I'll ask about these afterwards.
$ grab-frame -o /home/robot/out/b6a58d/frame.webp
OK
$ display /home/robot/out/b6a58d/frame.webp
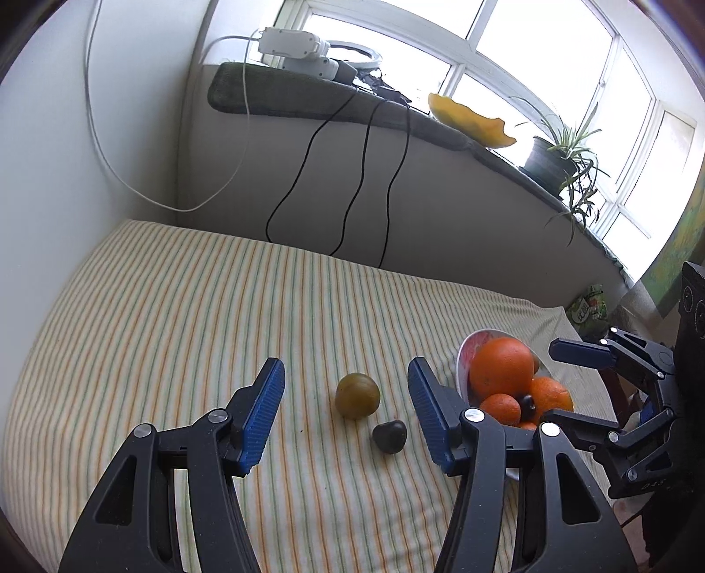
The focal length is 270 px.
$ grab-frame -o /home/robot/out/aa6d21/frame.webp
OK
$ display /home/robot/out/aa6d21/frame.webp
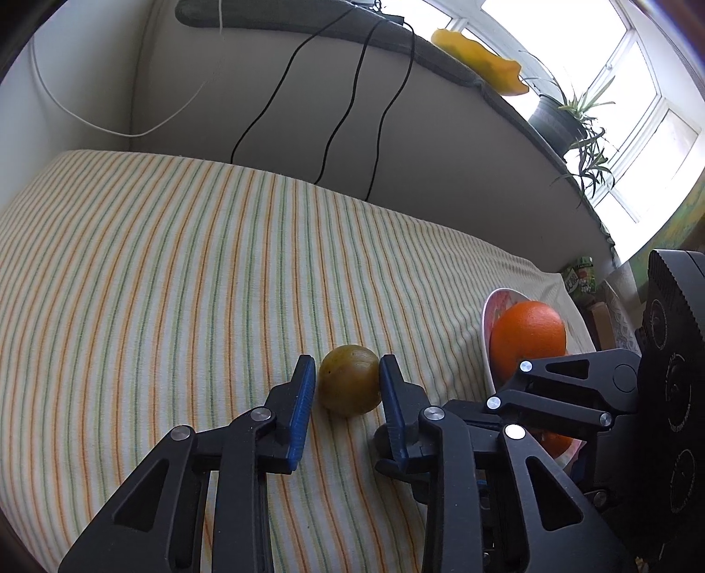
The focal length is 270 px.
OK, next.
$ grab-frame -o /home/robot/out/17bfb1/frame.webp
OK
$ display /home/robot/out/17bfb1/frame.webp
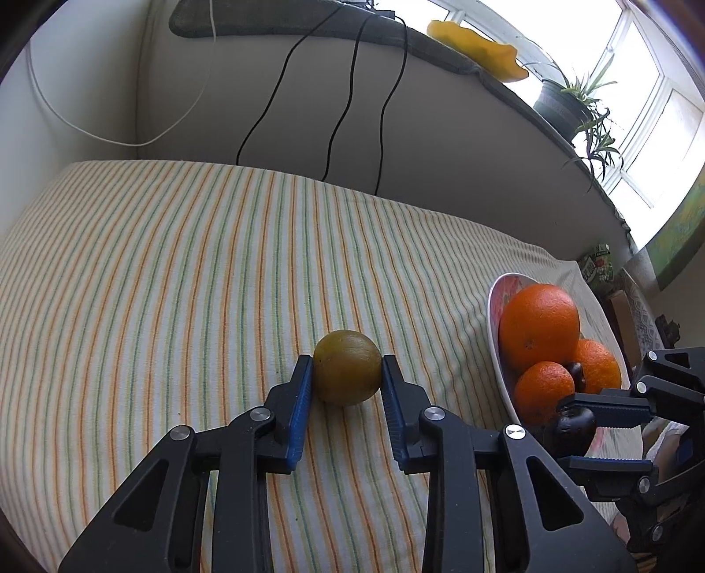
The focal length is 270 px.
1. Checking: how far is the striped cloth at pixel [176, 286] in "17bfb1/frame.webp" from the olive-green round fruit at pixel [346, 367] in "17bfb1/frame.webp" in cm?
10.2
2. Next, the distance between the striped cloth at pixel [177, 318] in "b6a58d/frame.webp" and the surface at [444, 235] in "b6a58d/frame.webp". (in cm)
48.0
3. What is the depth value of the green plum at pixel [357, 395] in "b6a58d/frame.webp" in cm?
17.9
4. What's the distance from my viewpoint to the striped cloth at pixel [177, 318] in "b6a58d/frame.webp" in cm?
19.4
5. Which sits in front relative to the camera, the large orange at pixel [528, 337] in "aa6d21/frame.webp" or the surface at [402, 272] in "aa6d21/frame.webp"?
large orange at pixel [528, 337] in "aa6d21/frame.webp"
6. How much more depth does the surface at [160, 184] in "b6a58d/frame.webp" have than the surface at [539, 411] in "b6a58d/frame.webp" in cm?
15.0
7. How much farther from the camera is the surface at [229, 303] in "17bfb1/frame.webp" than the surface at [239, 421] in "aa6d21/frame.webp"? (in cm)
6.1
